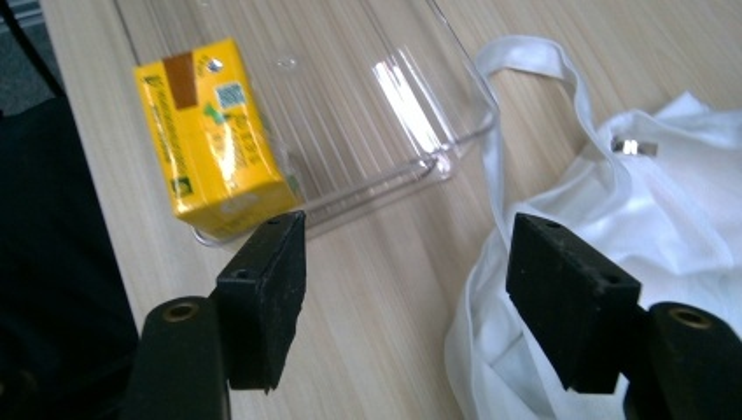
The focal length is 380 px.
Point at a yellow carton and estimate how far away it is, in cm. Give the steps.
Position in the image: (230, 189)
Edges: (160, 159), (264, 126)
Span in pixels = √((264 − 160)² + (159 − 126)²) = 109 px
True span ≈ 4.0 cm
Distance from the camera = focal length × true span / span in pixels = 380 × 4.0 / 109 = 13.9 cm
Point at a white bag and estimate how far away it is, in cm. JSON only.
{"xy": [650, 205], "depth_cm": 23.8}
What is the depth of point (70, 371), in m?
0.263
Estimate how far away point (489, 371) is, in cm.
19.8
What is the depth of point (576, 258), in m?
0.075
